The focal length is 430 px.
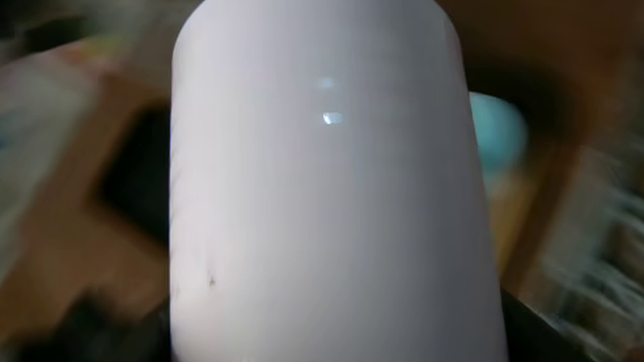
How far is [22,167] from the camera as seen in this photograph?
2.892 feet

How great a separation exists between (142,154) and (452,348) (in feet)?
2.384

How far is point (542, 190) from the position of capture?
0.371 m

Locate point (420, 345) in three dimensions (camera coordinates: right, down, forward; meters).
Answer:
(0.015, 0.025, 0.064)

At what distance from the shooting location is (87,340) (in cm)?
60.4

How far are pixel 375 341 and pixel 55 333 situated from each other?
735 millimetres

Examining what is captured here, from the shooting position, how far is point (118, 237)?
674mm

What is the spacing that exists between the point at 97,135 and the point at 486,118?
72.4 cm

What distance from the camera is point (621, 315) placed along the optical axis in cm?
30.6

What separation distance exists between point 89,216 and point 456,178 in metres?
0.778

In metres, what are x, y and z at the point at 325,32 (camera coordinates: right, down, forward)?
(0.001, -0.027, 0.075)

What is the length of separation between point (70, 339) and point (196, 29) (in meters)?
0.677

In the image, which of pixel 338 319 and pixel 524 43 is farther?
pixel 524 43

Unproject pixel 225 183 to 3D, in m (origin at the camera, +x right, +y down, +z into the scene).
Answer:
(-0.016, 0.000, 0.072)

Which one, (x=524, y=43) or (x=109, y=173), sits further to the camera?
(x=109, y=173)

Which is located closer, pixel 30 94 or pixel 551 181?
pixel 551 181

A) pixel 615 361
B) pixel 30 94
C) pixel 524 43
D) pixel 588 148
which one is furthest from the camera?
pixel 30 94

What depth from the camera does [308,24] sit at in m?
0.076

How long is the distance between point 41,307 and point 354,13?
0.824 m

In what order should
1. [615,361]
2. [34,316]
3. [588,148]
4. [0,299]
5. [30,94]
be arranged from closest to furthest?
[615,361]
[588,148]
[34,316]
[0,299]
[30,94]

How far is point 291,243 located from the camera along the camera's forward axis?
0.066 m

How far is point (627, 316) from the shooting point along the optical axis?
0.304 metres

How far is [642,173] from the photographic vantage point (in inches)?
12.94
